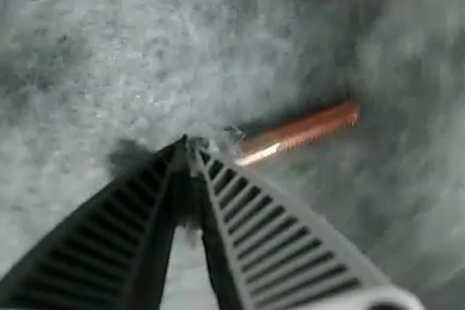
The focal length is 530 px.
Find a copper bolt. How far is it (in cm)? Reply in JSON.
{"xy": [316, 126], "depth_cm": 17.2}
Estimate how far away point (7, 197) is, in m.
0.165
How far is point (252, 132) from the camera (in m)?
0.173
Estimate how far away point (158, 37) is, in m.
0.167
